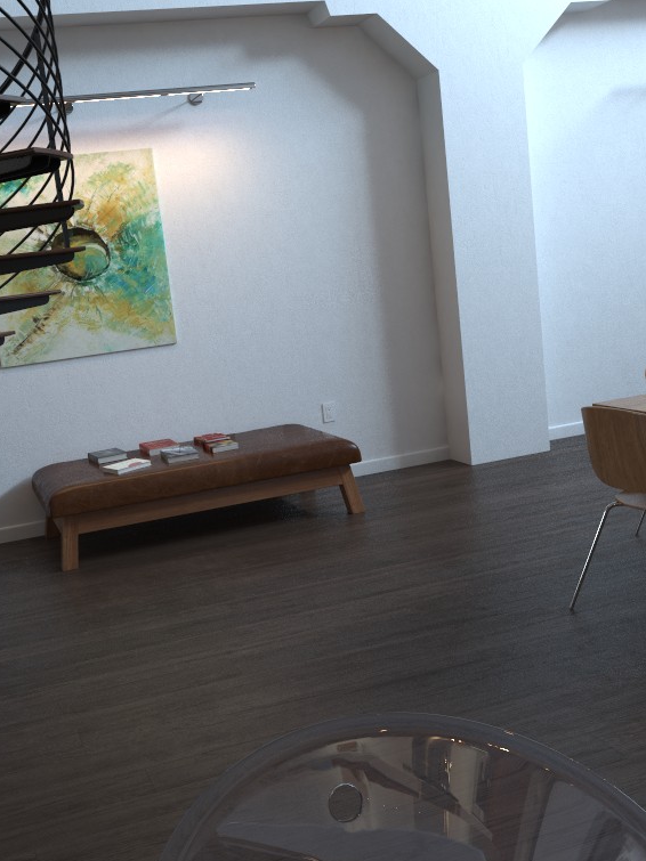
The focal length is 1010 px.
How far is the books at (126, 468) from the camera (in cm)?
569.9
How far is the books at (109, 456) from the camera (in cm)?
607.4
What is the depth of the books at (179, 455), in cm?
583.0
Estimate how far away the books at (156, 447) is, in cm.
614.0
